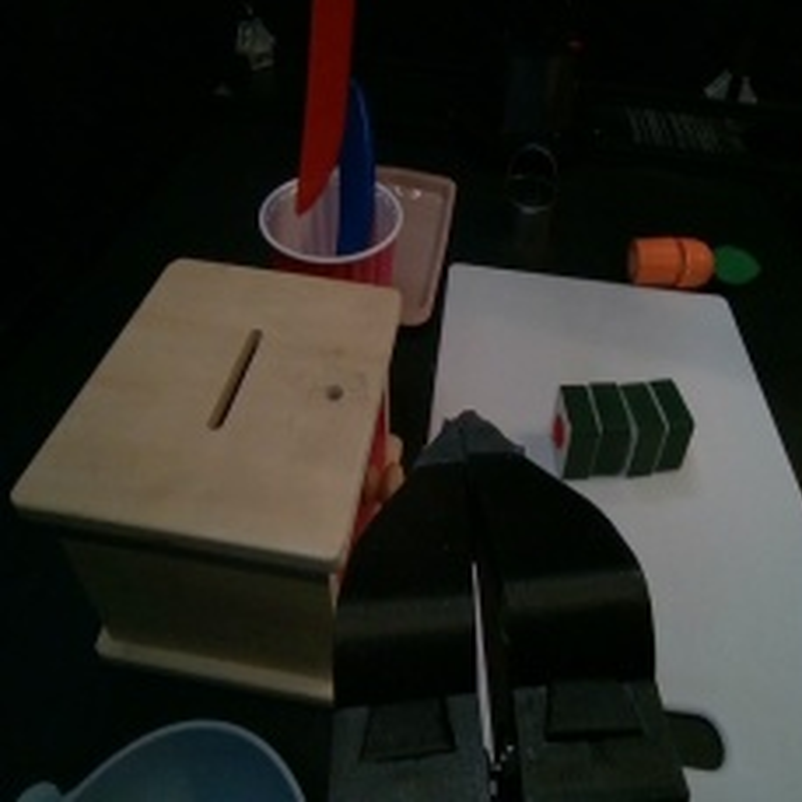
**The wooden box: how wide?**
Looks like 15.5 cm.

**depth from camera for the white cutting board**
36.7 cm from the camera.

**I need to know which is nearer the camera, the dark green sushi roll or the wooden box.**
The wooden box.

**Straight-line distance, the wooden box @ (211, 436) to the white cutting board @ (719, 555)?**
My estimate is 32.7 cm.

